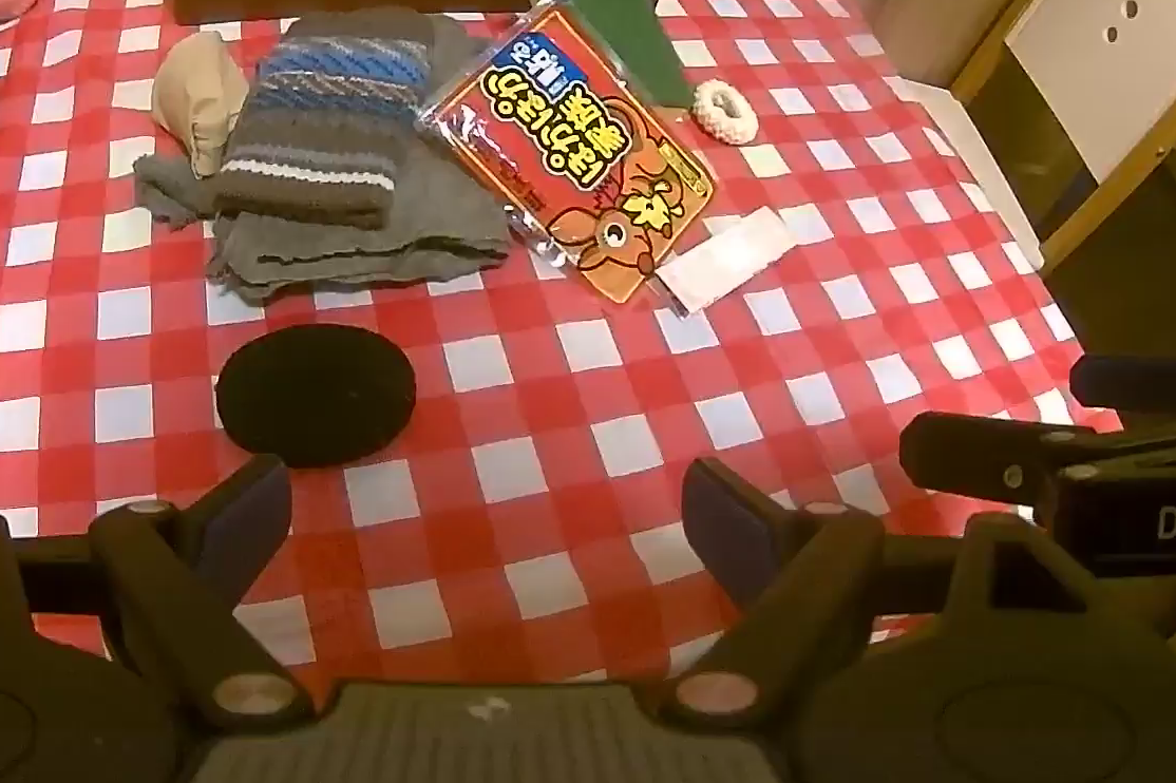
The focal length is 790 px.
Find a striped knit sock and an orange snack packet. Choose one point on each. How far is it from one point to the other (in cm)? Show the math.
Striped knit sock: pixel (322, 125), depth ≈ 37.2 cm
Orange snack packet: pixel (573, 156), depth ≈ 40.2 cm
Gap across the image ≈ 12.5 cm
Depth gap = 40.2 − 37.2 = 3.0 cm
Straight-line distance = √(gap across the image² + depth gap²) = √(12.5² + 3.0²) = 12.9 cm
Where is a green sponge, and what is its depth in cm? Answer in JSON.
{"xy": [605, 13], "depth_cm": 44.6}
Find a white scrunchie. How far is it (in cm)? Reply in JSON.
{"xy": [725, 111], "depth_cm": 49.9}
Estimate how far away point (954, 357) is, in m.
0.399
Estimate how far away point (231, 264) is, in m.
0.342
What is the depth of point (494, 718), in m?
0.058
